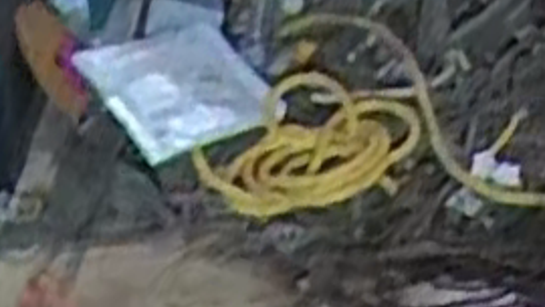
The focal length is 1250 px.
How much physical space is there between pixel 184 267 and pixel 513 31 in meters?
0.298

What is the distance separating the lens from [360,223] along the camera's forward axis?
749 millimetres

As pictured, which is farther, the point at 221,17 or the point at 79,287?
the point at 221,17

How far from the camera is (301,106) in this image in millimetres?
816

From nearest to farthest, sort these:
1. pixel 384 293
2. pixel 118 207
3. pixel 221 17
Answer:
pixel 384 293 → pixel 118 207 → pixel 221 17

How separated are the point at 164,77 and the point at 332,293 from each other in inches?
8.15

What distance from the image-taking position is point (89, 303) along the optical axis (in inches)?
28.02

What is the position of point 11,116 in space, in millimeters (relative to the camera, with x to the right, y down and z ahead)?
(-169, -24, 803)

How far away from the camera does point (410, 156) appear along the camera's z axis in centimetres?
79.6

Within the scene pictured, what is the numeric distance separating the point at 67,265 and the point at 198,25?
0.665 feet

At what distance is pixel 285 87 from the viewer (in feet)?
2.705

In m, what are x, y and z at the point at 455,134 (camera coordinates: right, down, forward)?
(0.116, -0.012, 0.796)

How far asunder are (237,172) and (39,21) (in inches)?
7.60

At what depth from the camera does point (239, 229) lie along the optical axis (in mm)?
749

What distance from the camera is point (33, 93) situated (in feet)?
2.705

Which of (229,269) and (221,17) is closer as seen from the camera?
(229,269)

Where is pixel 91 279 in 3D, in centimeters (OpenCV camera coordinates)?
(-10.5, 7.3, 72.7)

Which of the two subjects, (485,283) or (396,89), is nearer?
(485,283)

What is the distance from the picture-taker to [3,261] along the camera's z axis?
2.494ft

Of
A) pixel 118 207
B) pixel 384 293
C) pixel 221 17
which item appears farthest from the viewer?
pixel 221 17

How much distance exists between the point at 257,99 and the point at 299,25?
99 mm

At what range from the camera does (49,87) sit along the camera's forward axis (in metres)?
0.836

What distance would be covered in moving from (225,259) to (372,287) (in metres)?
0.088
